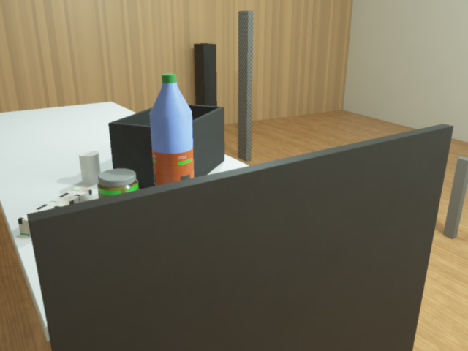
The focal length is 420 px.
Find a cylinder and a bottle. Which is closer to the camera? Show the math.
Cylinder: at (89, 167), depth: about 112.4 cm
Bottle: at (171, 134), depth: about 87.1 cm
Depths: 87.1 < 112.4
Answer: bottle
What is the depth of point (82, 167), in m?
1.126
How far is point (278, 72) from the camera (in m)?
4.813
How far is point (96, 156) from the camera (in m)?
1.128
